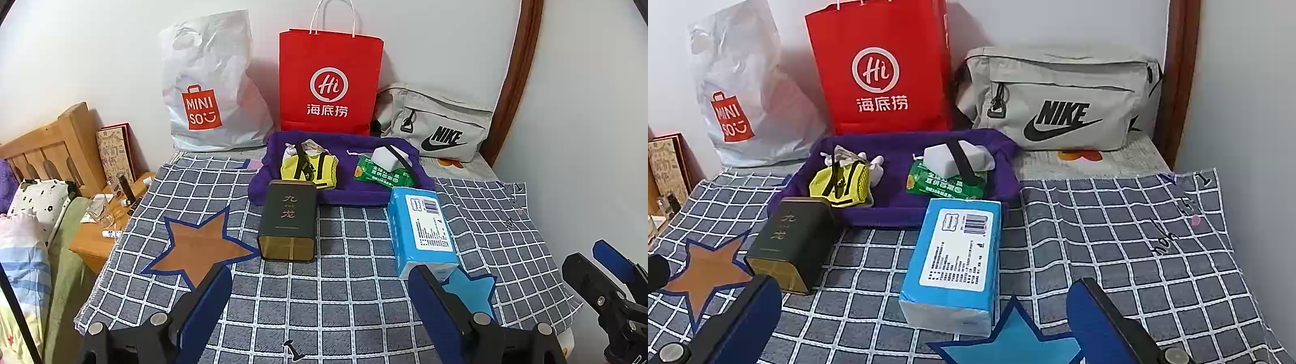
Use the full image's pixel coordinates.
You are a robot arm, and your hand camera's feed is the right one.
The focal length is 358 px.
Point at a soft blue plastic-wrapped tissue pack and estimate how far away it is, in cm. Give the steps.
Location: (954, 263)
Edges: (910, 260), (998, 270)
Apparent span = √((998 - 910)² + (270 - 260)²) = 89 px
Real span ≈ 9.3 cm
Distance from the camera = focal length × real span / apparent span = 358 × 9.3 / 89 = 37.4 cm
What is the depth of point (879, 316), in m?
0.378
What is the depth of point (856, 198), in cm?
50.0
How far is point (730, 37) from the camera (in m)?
0.507
